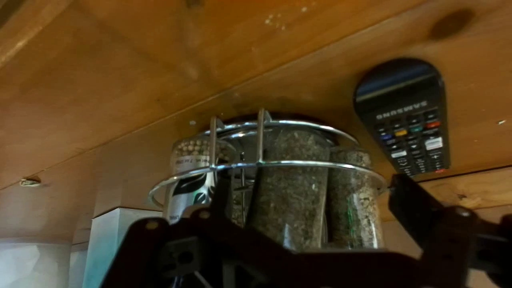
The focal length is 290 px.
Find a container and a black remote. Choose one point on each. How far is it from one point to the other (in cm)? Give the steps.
Container: pixel (354, 226), depth ≈ 17.7 cm
Black remote: pixel (399, 95), depth ≈ 15.3 cm
Difference in the image plane ≈ 7.6 cm
Depth difference = 17.7 - 15.3 = 2.4 cm
Total distance = sqrt(difference in the image plane^2 + depth difference^2) = sqrt(7.6^2 + 2.4^2) = 8.0 cm
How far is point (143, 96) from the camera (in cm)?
16.3
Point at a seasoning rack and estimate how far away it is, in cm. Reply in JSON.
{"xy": [237, 130], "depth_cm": 18.4}
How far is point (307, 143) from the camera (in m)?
0.179
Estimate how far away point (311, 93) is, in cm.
17.1
